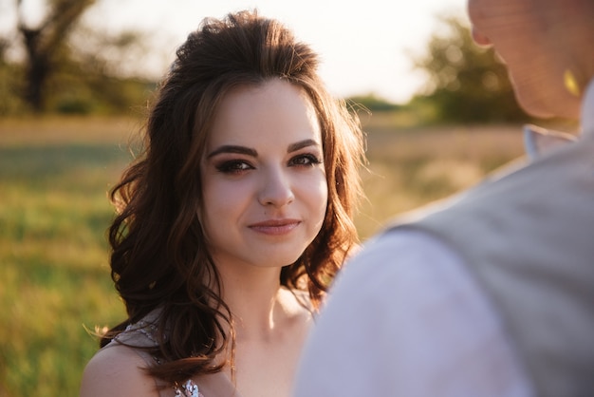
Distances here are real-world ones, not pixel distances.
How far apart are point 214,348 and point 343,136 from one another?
978mm

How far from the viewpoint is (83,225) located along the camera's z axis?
918cm

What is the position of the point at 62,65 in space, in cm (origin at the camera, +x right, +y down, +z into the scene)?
(-1110, -630, 3475)

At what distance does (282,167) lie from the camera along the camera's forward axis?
2441 millimetres

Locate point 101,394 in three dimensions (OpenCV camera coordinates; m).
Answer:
(-0.59, 0.59, 2.22)

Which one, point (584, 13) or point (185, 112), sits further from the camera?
point (185, 112)

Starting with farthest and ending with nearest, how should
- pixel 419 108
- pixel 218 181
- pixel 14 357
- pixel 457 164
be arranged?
pixel 419 108
pixel 457 164
pixel 14 357
pixel 218 181

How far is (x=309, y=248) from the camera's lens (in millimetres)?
3072

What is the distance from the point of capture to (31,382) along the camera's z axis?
14.7 ft

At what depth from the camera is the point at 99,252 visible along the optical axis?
25.7 feet

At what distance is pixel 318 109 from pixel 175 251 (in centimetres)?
73

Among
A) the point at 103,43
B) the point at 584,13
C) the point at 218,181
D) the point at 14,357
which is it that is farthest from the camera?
the point at 103,43

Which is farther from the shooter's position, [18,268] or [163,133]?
[18,268]

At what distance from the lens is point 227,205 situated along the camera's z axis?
2.40 m

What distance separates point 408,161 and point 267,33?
14.1 meters

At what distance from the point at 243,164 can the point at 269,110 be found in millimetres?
205

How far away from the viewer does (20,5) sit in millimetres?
31844

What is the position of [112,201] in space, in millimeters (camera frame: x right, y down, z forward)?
(-758, 14, 3021)

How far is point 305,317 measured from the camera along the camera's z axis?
2941 millimetres

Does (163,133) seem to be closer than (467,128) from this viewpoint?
Yes

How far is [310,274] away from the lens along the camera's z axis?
10.0 ft

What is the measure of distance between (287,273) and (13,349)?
270 centimetres

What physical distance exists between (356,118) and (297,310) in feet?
2.97
